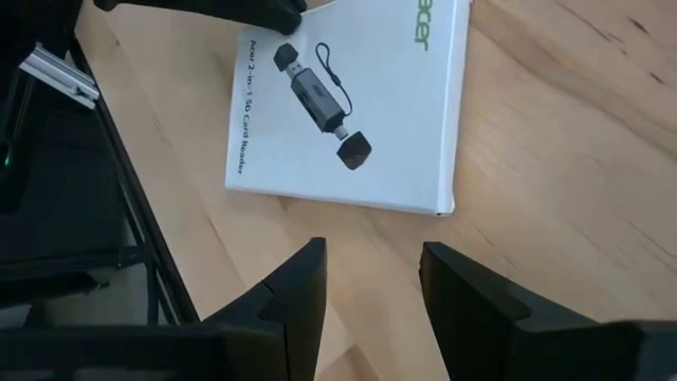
<question>What depth does the camera see the white box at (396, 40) at?</question>
<answer>around 126 mm</answer>
<question>Estimate how far the white box sits to the left or right of the gripper tips.</question>
<answer>8 mm right</answer>
